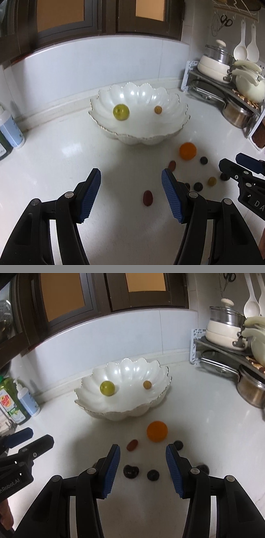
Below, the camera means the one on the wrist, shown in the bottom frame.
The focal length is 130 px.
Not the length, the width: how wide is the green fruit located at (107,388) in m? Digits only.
0.050
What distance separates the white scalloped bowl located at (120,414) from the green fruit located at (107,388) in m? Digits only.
0.146
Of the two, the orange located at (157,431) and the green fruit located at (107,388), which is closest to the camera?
orange
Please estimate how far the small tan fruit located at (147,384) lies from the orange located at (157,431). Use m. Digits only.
0.179
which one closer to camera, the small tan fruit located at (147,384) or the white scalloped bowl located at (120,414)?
white scalloped bowl
